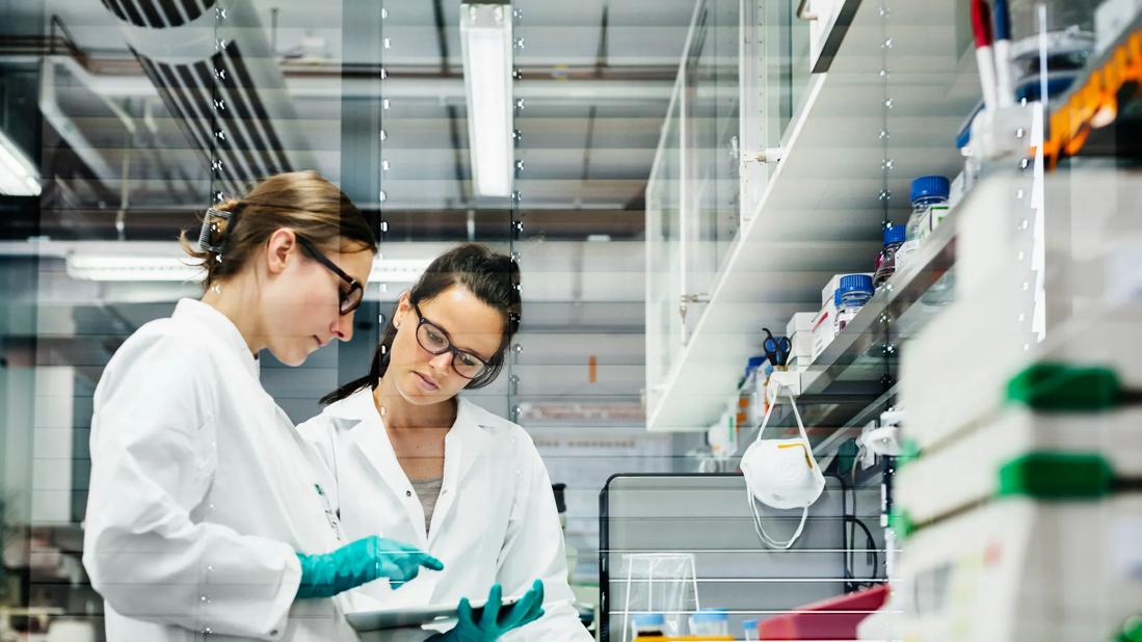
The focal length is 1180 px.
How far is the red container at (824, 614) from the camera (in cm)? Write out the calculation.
Opposite edges: (758, 638), (886, 601)
Real span parallel to the image plane ≈ 21.3 cm
Apparent span = √((886 − 758)² + (638 − 601)²) = 133 px
Distance from the camera = focal length × real span ÷ apparent span = 1180 × 21.3 ÷ 133 = 189.0 cm
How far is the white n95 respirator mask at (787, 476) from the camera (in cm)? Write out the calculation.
Opposite edges: (777, 383), (786, 549)
Real span parallel to the image plane ≈ 33.6 cm
Apparent span = √((786 − 777)² + (549 − 383)²) = 166 px
Distance from the camera = focal length × real span ÷ apparent span = 1180 × 33.6 ÷ 166 = 238.8 cm
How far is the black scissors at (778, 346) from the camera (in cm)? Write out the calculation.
Opposite edges: (763, 328), (784, 368)
Real span parallel to the image plane ≈ 9.8 cm
Apparent span = √((784 − 763)² + (368 − 328)²) = 45 px
Distance from the camera = focal length × real span ÷ apparent span = 1180 × 9.8 ÷ 45 = 257.0 cm
